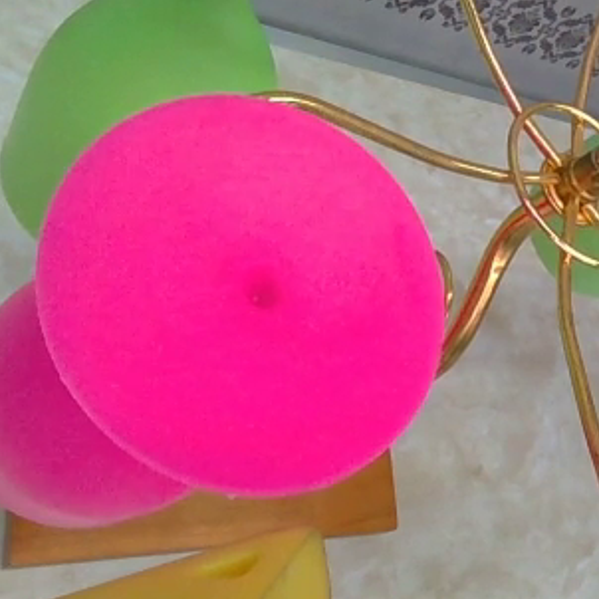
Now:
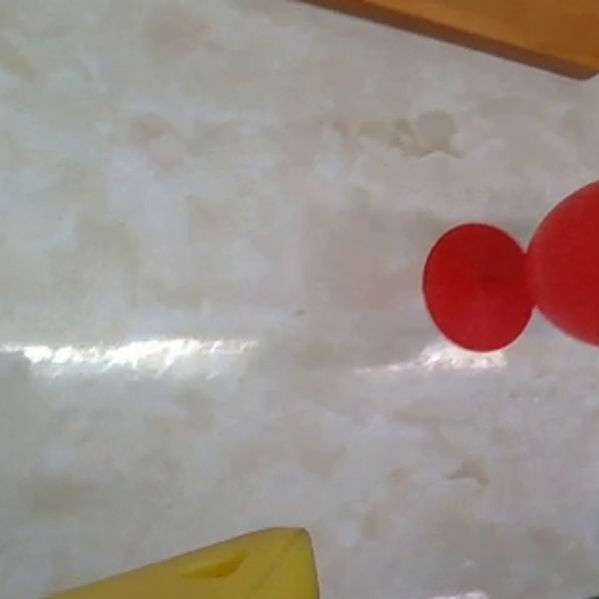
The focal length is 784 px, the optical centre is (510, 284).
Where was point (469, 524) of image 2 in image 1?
out of view
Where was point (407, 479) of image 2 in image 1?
out of view
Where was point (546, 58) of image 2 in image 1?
[334, 535]
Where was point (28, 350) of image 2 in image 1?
out of view
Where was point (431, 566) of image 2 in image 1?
out of view
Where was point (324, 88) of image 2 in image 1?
out of view
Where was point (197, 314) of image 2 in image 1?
out of view
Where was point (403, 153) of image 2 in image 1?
out of view
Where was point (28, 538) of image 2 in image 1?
out of view
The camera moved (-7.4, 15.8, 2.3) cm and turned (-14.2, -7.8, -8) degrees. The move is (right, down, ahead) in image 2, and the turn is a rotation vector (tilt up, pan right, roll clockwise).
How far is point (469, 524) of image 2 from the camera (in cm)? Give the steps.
Match in image 1: out of view, so can't triangulate
Estimated depth ≈ 43.2 cm
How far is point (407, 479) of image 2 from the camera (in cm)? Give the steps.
Match in image 1: out of view, so can't triangulate
Estimated depth ≈ 41.5 cm
